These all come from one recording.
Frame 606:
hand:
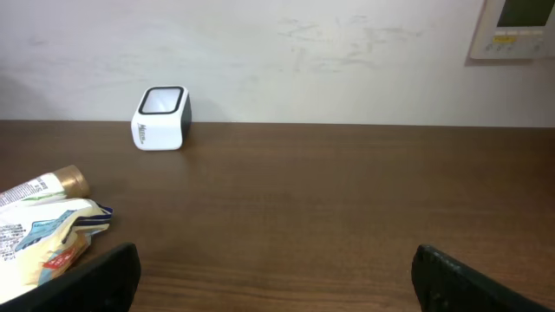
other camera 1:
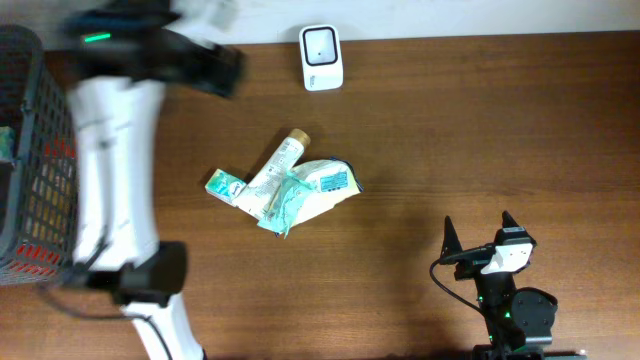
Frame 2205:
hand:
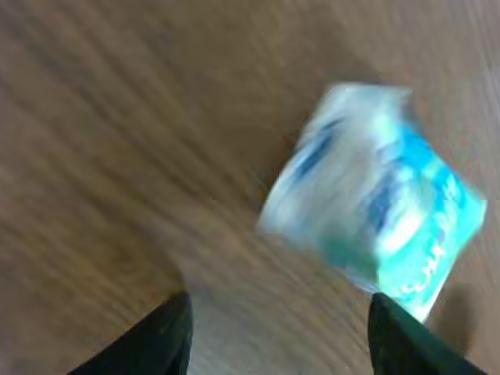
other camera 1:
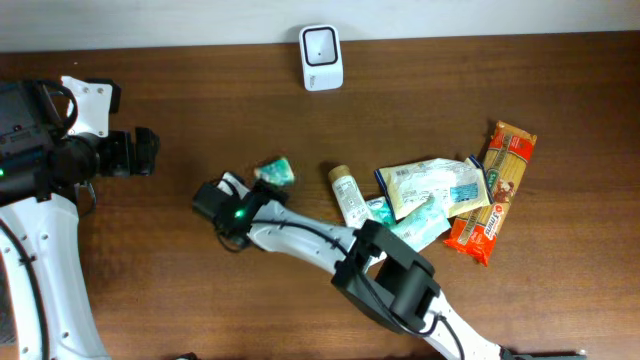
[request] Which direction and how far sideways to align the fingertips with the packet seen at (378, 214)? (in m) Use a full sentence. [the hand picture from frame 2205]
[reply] Lining my fingers up with the packet seen at (378, 214) takes a sideways move of 0.028 meters to the right.
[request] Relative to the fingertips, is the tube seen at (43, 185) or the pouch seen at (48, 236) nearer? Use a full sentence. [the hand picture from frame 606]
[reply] Measured against the tube seen at (43, 185) and the pouch seen at (48, 236), the gripper tips sit closer to the pouch.
